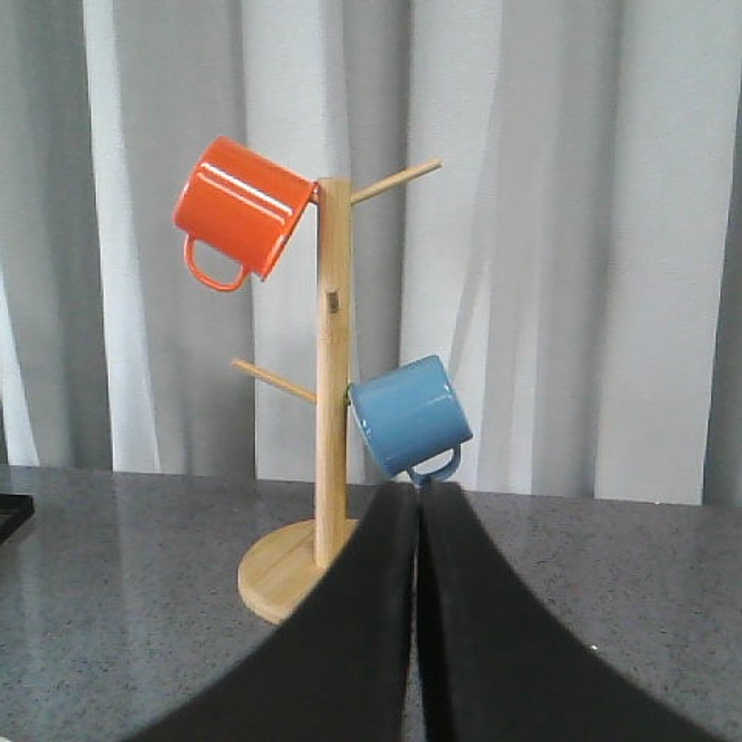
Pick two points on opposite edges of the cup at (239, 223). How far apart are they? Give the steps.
True size ≈ 6.6 cm
Edges: (182, 193), (283, 246)
Apparent size = √((283 - 182)² + (246 - 193)²) = 114 px
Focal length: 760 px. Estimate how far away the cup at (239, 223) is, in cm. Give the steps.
Depth = focal length · true size / apparent size = 760 · 6.6 / 114 = 44.0 cm
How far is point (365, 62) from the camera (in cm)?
61.2
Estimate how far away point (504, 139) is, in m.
0.600
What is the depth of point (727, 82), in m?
0.579
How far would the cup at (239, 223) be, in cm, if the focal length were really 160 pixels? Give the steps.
Depth = focal length · true size / apparent size = 160 · 6.6 / 114 = 9.3 cm
